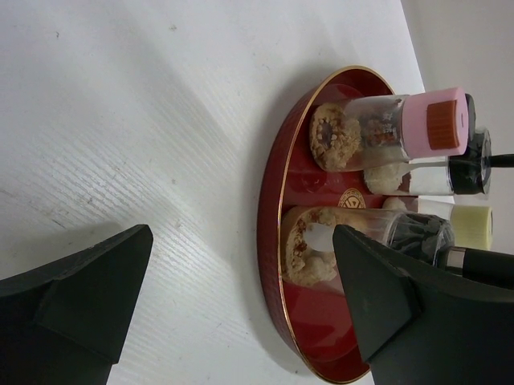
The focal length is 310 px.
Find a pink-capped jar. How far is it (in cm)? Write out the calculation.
Position in the image: (359, 134)
Edges: (384, 95), (393, 163)
Apparent span = √((393 − 384)² + (163 − 95)²) = 69 px
Physical span ≈ 5.2 cm
Depth = focal length × physical span ÷ apparent span = 310 × 5.2 ÷ 69 = 23.4 cm
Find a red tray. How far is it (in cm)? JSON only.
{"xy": [311, 318], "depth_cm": 27.9}
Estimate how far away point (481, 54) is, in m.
0.47
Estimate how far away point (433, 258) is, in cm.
16.3
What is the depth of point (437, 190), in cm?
30.4
